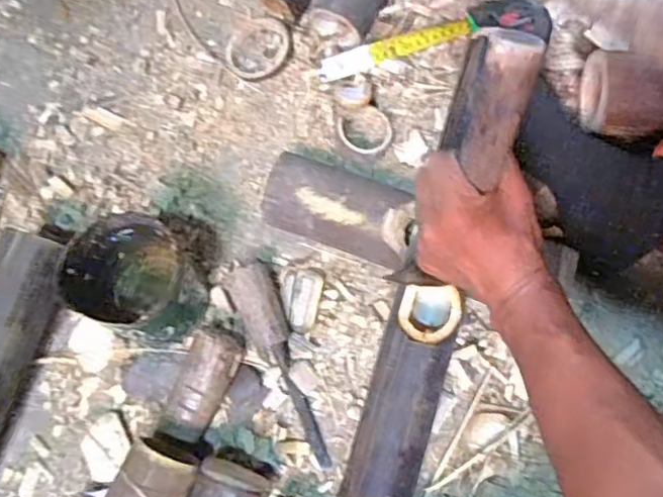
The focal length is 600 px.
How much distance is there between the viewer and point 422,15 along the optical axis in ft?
2.217

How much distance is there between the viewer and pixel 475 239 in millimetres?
426

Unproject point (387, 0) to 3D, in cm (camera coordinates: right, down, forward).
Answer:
(6.4, -28.1, 68.3)

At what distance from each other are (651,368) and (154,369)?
486mm

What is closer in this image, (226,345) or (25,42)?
(226,345)

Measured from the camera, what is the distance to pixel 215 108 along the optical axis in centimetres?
67.5

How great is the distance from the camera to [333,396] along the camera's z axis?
0.594 meters

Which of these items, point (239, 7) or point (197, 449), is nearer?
point (197, 449)

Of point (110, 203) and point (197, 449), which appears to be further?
point (110, 203)

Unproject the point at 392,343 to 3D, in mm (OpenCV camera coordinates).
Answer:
(54, 84, 525)

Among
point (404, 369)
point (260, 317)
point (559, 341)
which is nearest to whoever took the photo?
point (559, 341)

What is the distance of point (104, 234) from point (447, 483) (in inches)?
15.25

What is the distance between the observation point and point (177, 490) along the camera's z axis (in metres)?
0.522

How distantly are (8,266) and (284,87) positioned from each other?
326mm

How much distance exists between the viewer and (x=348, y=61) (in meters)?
0.658

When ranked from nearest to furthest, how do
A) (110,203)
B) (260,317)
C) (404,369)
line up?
(404,369) < (260,317) < (110,203)

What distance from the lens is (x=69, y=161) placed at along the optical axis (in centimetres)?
67.0

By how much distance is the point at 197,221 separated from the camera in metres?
0.643

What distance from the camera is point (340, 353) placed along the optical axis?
0.604 meters

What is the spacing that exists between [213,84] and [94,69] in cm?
13.6

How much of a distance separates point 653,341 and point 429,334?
0.243m

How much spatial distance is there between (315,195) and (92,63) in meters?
0.319

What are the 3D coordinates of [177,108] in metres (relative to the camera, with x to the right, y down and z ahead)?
(-0.168, -0.154, 0.679)
